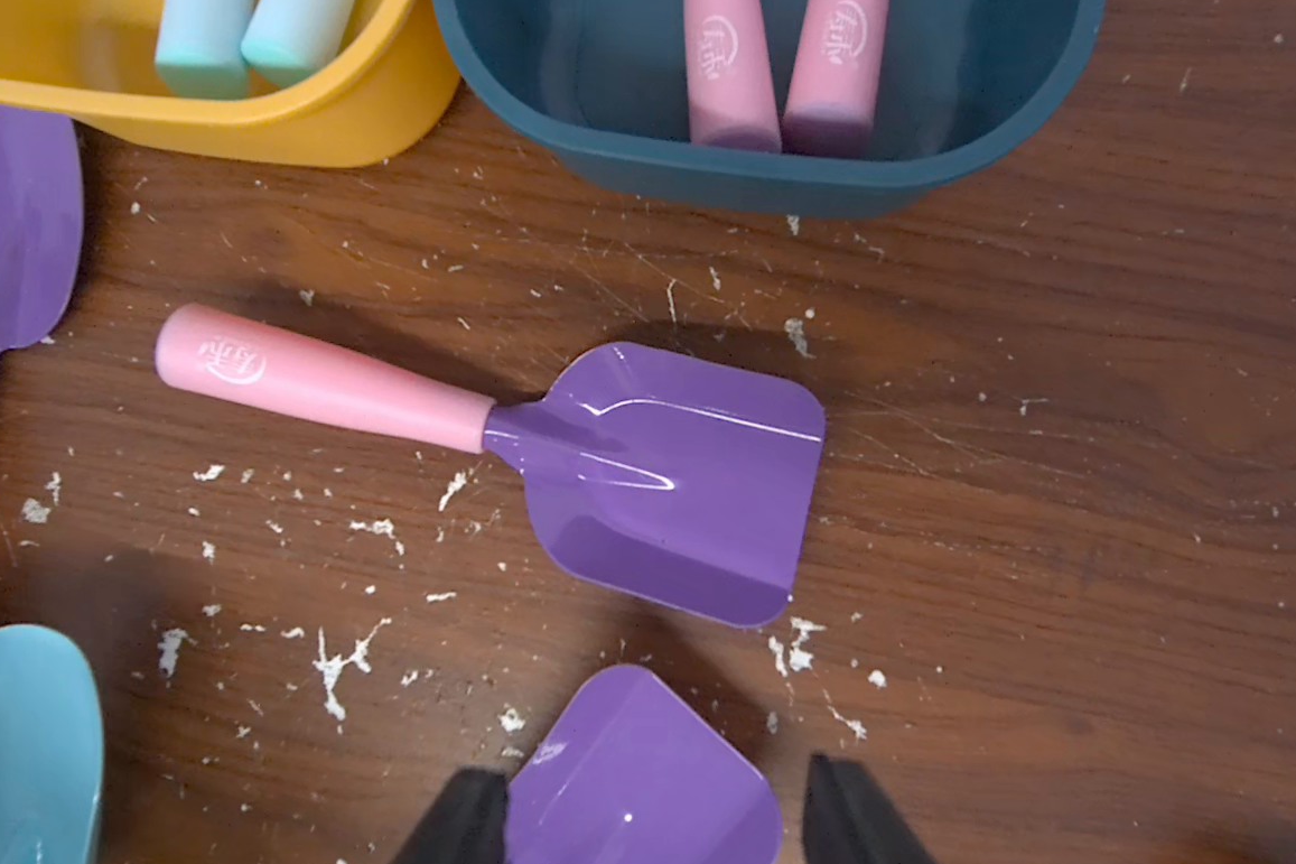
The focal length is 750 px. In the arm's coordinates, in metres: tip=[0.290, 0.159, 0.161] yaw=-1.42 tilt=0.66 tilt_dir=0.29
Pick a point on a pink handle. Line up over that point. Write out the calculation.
Pink handle: pixel (226, 358)
Spot straight below the gripper: (671, 650)
Gap right in the picture ≈ -0.137 m
Gap up in the picture ≈ 0.082 m
Picture right, in the arm's axes = (cos(yaw), sin(yaw)) = (cos(-1.42), sin(-1.42)) = (0.150, -0.989)
Picture up, in the arm's axes = (-sin(yaw), cos(yaw)) = (0.989, 0.150)
Move = gap right × picture right + gap up × picture up = -0.137 × (0.150, -0.989) + 0.082 × (0.989, 0.150) = (0.061, 0.148) m
New position = tip + move = (0.290, 0.159) + (0.061, 0.148) = (0.351, 0.307) m
Distance to move = √(0.061² + 0.148²) = 0.160 m
Already lined up (within 0.02 m)? 0.160 ≥ 0.02, so no
